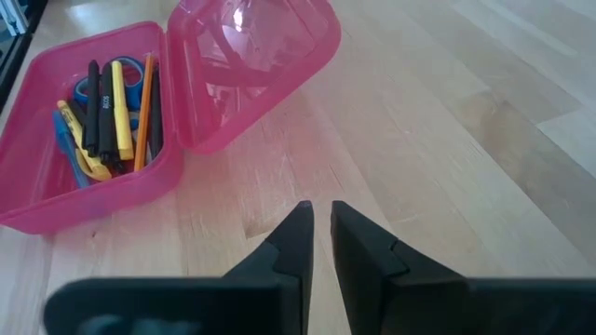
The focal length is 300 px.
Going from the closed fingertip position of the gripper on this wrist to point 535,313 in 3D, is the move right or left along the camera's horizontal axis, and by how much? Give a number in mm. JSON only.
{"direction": "right", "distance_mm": 17}

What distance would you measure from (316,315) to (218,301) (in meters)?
0.157

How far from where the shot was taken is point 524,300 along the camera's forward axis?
34mm

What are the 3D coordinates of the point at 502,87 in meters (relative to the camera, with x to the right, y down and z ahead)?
(0.176, -0.067, 0.257)

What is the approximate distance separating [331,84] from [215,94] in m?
0.112

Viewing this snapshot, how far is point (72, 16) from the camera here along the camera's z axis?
0.481 meters

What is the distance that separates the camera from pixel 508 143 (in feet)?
0.734

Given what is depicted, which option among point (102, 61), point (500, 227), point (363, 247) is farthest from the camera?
point (102, 61)

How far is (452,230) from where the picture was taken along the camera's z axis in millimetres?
191

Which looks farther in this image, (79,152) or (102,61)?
(102,61)

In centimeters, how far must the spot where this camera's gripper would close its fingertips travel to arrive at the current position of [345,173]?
12.4

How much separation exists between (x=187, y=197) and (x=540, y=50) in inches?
13.38

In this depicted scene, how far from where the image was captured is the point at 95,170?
0.242 metres

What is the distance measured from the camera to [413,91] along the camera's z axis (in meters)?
0.270

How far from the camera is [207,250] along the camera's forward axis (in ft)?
0.680

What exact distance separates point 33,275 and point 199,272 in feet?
0.409

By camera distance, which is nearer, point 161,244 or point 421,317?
point 421,317

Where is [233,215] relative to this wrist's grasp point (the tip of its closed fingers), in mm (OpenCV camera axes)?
(-57, 17, 112)

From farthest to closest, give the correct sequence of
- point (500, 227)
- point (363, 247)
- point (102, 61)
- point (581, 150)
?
1. point (102, 61)
2. point (581, 150)
3. point (500, 227)
4. point (363, 247)

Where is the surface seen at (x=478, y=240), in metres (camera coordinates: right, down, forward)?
(0.112, 0.046, 0.185)

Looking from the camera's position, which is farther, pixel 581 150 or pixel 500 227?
pixel 581 150

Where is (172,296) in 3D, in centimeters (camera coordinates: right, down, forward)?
(-1.4, 1.5, 3.4)

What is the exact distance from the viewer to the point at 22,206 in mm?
223

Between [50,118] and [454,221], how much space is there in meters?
0.352

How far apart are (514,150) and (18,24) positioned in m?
0.612

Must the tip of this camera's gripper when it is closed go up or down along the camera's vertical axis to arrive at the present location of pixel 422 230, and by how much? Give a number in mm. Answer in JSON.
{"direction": "down", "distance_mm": 23}

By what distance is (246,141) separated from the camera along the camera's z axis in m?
0.265
